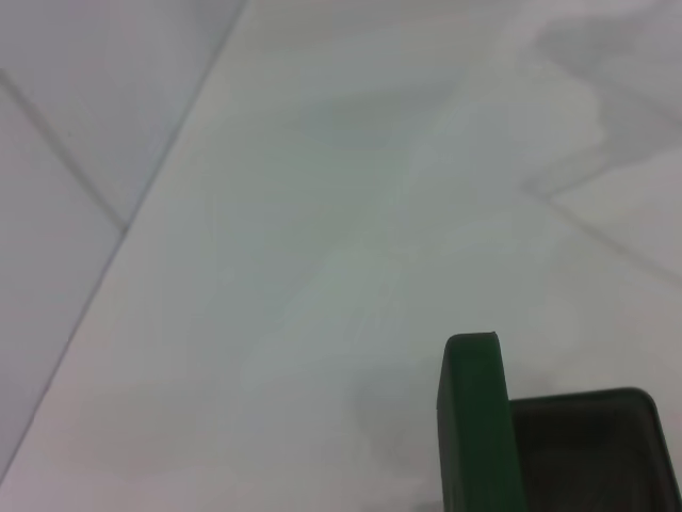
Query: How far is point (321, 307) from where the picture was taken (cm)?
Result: ~41.6 centimeters
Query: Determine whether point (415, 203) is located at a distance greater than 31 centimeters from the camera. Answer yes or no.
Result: yes
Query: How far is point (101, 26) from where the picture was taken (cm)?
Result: ~52.9 centimeters
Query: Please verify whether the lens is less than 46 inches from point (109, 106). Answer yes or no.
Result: yes
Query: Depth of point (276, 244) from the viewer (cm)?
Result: ~46.8 centimeters
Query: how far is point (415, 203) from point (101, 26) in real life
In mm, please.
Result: ~297 millimeters
